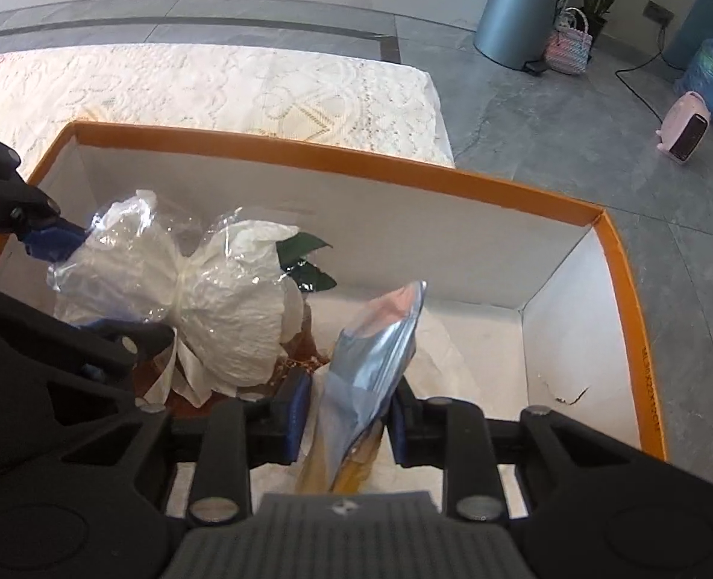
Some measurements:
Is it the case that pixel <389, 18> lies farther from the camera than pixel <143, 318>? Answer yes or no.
yes

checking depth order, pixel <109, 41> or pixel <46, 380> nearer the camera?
pixel <46, 380>

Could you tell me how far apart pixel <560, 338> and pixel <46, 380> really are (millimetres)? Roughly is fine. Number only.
247

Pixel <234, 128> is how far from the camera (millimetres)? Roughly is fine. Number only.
359

